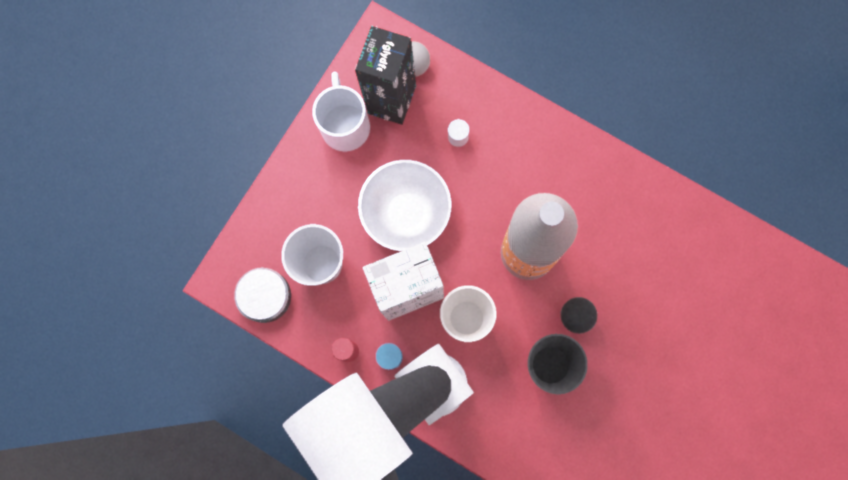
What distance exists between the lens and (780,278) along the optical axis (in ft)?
4.371

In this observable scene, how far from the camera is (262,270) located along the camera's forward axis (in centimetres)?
132.2

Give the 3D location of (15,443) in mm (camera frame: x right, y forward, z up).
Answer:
(-1017, 2097, -507)

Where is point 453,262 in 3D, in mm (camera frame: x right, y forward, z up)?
(47, 1351, -36)

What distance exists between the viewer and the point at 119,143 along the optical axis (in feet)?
7.296

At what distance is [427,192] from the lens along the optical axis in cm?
136.1

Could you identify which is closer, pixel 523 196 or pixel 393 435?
pixel 393 435

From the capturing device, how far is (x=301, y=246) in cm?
131.9

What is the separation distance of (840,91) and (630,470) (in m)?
1.400

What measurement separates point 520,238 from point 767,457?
549 mm

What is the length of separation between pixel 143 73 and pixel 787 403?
69.56 inches

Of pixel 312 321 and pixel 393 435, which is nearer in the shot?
pixel 393 435

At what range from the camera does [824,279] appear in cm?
133.0

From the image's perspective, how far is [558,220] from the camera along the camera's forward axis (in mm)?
1042

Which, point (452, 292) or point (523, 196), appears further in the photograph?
point (523, 196)

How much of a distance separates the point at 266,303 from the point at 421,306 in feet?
0.794

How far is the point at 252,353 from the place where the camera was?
6.954 ft

